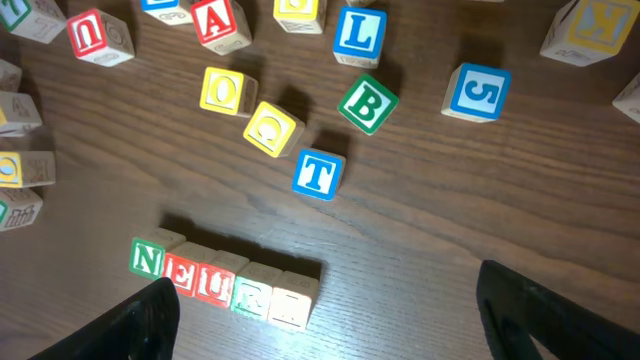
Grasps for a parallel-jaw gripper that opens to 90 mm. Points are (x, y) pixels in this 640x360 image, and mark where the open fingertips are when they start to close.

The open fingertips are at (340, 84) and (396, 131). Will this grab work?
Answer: Yes

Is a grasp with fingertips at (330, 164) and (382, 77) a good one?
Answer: No

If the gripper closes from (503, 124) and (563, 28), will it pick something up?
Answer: No

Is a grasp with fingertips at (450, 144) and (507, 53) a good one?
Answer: Yes

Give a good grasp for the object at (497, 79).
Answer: [[430, 87], [509, 105]]

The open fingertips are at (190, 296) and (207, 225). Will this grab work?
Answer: Yes

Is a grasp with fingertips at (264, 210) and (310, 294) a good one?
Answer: No

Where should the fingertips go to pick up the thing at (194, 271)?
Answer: [[198, 304], [223, 228]]

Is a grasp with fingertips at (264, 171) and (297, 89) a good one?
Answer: Yes

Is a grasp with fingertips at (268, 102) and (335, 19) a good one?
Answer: No

